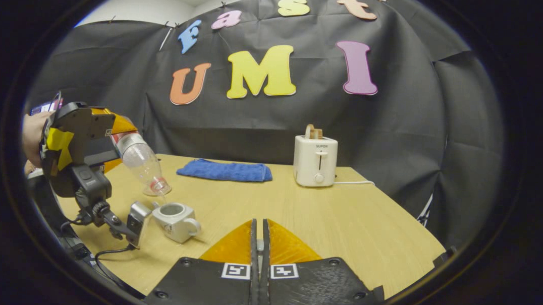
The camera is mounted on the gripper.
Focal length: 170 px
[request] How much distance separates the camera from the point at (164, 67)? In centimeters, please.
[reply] 107.3 cm or so.
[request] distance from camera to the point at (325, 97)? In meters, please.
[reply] The camera is 0.684 m from the point at (325, 97).
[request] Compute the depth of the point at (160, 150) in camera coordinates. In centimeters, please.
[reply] Maybe 113.7 cm.
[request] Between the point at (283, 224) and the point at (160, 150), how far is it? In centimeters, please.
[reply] 125.9 cm or so.
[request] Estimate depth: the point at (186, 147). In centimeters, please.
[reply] 102.0 cm.
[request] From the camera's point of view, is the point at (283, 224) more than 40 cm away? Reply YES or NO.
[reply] NO
